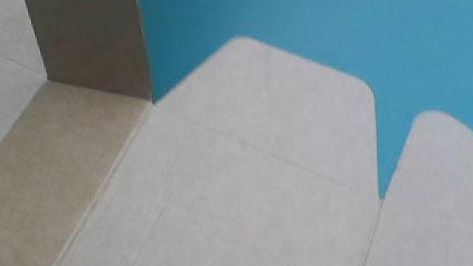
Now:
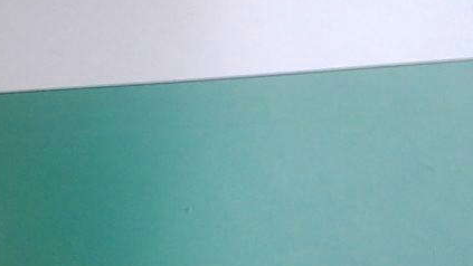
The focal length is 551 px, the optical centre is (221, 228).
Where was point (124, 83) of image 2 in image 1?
out of view
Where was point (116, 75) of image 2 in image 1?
out of view
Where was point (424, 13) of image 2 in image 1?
out of view
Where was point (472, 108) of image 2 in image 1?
out of view
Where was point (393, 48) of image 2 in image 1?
out of view
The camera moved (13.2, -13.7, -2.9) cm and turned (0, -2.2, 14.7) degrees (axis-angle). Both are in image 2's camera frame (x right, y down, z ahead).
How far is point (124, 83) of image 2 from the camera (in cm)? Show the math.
Same point in image 1: out of view, so can't triangulate
Depth by eye ≈ 55.6 cm
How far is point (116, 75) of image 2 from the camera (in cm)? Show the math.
Same point in image 1: out of view, so can't triangulate
Depth by eye ≈ 56.3 cm
